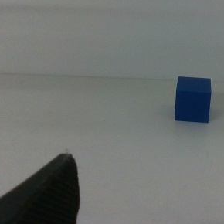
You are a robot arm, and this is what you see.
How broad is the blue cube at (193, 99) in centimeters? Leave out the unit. 5.0
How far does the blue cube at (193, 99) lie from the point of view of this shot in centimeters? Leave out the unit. 49.8
